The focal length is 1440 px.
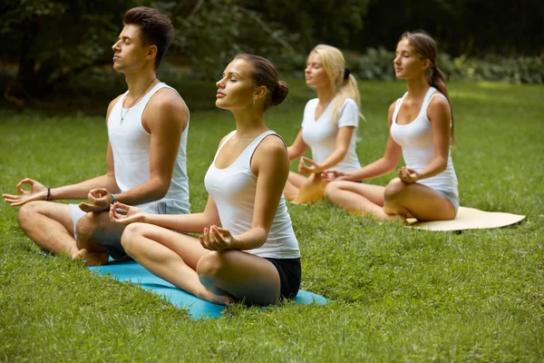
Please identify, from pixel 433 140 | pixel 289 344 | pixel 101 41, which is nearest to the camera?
pixel 289 344

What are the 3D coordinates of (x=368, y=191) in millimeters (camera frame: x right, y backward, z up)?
(916, -13644, -90)

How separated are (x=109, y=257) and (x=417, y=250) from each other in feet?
7.69

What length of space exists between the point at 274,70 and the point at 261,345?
193cm

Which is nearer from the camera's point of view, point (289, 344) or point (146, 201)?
point (289, 344)

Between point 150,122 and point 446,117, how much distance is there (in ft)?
11.6

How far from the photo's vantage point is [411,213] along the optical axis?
12.7 metres

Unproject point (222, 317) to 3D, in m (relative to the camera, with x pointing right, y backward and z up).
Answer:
(-0.28, -8.04, -0.76)

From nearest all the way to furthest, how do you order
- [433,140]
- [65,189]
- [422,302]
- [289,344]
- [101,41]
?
[289,344]
[422,302]
[65,189]
[433,140]
[101,41]

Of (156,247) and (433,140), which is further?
(433,140)

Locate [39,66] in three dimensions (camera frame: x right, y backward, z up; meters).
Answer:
(-4.79, -29.61, 2.36)

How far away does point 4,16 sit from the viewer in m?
25.1

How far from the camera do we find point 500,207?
47.5 feet

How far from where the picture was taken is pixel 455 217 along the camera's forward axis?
43.2ft

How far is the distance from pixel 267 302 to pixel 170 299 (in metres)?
0.74

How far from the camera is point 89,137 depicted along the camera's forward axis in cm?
2255

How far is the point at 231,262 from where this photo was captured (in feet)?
25.6

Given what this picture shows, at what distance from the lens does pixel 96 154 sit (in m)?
19.8

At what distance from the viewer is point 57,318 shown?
25.8 ft

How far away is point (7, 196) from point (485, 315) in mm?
3767

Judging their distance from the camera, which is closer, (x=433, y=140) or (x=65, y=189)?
(x=65, y=189)

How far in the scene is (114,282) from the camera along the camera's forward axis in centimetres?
923

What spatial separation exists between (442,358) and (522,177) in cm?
1107
